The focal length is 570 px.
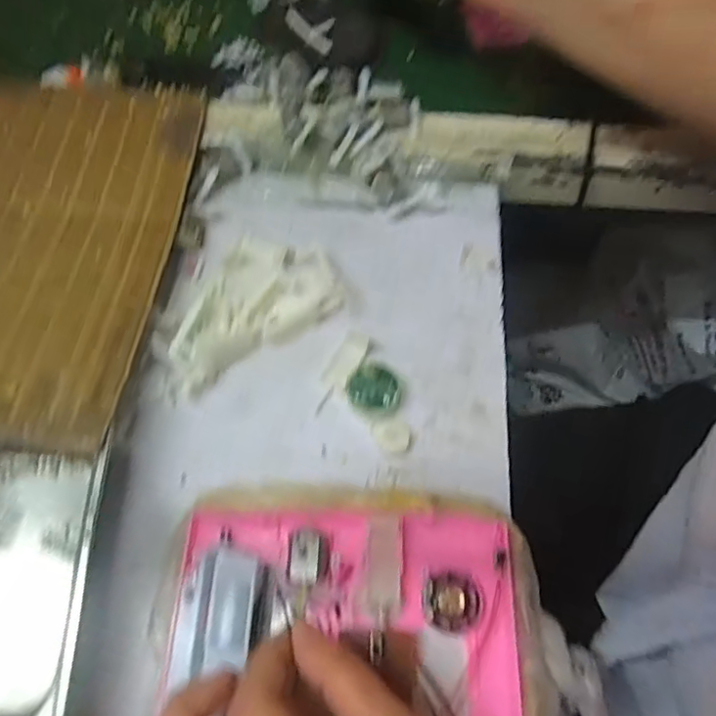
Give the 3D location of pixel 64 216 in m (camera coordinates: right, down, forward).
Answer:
(-0.201, -0.097, 0.391)

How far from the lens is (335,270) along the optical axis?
1.284 ft

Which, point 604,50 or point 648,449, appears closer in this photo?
point 604,50

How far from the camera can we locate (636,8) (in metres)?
0.33

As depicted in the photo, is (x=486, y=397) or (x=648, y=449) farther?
(x=648, y=449)

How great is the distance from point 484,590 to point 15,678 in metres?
0.24

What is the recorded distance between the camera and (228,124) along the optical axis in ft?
1.44

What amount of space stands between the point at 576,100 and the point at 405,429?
0.37m

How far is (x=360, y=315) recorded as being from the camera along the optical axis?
384 mm

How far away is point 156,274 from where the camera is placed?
0.37 m

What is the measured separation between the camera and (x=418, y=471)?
13.49 inches

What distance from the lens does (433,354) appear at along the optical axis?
379 millimetres

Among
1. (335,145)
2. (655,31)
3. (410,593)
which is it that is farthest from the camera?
(335,145)

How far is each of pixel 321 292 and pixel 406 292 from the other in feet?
0.20

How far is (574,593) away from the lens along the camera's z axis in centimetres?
46.4

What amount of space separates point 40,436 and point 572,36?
15.48 inches

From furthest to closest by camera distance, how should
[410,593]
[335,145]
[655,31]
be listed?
[335,145]
[655,31]
[410,593]

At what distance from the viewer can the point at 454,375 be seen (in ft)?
1.22

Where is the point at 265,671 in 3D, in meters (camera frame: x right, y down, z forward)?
(-0.035, 0.118, 0.215)

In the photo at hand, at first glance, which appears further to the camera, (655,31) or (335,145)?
(335,145)

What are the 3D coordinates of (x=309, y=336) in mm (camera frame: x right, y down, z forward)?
(-32, -14, 378)

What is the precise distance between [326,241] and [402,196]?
6.7cm

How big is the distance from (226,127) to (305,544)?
1.045 feet
